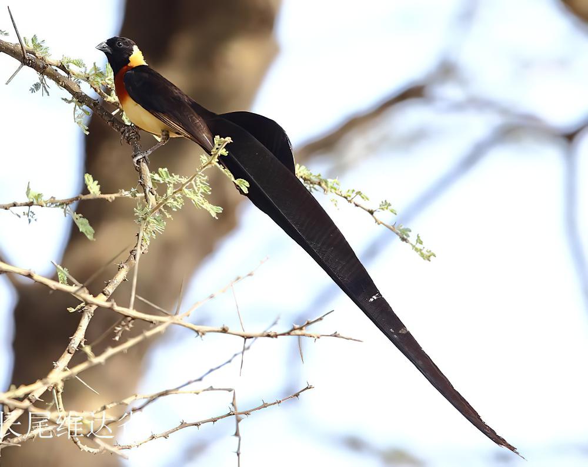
The black tail feather at x=329, y=250 appears at a camera distance of twenty-three inches.
The twig at x=212, y=420 is at a depth of twenty-three inches.
The depth at the bird at x=270, y=195 is twenty-four inches.
